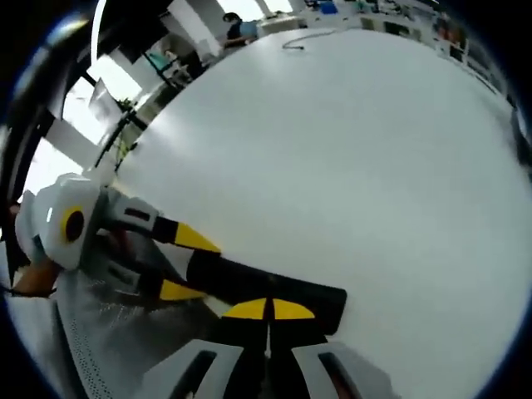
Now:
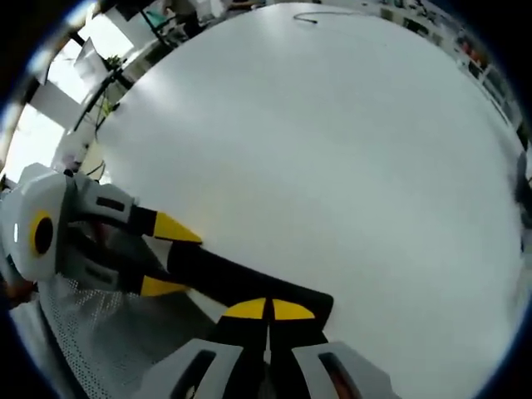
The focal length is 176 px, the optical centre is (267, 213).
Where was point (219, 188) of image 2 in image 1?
[234, 206]
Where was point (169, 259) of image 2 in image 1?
[189, 268]
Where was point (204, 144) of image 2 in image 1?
[219, 171]
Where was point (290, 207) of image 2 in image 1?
[298, 213]
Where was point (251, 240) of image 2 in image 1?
[265, 247]
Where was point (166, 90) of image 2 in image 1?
[180, 128]
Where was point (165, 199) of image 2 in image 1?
[186, 222]
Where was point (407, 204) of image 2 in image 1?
[409, 192]
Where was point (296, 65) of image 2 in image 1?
[291, 92]
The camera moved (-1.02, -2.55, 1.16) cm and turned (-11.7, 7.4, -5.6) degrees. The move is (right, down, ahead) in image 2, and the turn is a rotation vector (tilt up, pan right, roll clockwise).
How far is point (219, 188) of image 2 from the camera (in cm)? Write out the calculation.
In image 1: (234, 206)
Lens distortion: small
With the camera's turn undone = (234, 206) rotated by (11.7, -7.4, 5.6) degrees = (211, 164)
Parallax in y = 164 - 188 = -24 px
Pixels from centre = 164 - 213 = -49 px
Depth = (focal length * move down - pixels from centre * move ahead) / parallax = (176 * (-2.55) - (-49) * 1.16) / (-24) = (-448.8 - (-56.84)) / (-24) = -391.96 / (-24) = 16.3 cm
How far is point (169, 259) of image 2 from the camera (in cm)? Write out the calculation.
In image 1: (189, 268)
Lens distortion: too large to triangulate
Estimated depth: about 14.4 cm
